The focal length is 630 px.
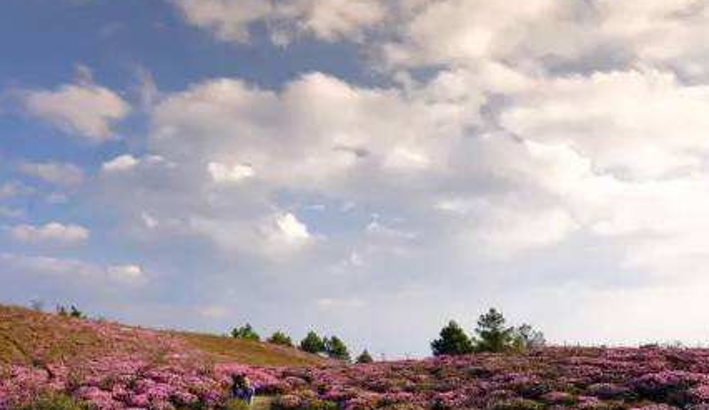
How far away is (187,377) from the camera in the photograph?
36.5 m

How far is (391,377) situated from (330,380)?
13.2 ft

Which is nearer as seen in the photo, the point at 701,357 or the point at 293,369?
the point at 701,357

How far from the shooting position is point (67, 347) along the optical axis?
156 feet

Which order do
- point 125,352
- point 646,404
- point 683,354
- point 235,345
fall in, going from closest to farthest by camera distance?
point 646,404, point 683,354, point 125,352, point 235,345

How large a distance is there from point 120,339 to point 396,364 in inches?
972

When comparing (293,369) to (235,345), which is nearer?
(293,369)

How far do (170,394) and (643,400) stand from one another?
23040mm

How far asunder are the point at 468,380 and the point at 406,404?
7429 millimetres

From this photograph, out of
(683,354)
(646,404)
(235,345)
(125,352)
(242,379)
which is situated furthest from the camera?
(235,345)

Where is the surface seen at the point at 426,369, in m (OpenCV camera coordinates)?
(4.87, 11.20, 42.69)

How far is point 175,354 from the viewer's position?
2004 inches

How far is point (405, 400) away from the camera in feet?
102

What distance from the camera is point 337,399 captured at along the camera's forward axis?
32347 millimetres

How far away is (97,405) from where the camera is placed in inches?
1157

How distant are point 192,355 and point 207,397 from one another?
2073cm

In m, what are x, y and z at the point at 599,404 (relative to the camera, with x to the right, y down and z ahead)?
(10.40, 8.50, 27.08)

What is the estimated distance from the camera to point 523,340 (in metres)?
61.9

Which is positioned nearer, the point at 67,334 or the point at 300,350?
the point at 67,334

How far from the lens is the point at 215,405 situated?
31265 mm

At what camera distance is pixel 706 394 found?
27.1 m

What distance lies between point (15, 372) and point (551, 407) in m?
32.2

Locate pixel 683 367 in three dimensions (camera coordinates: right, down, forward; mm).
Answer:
(17717, 8846, 34803)
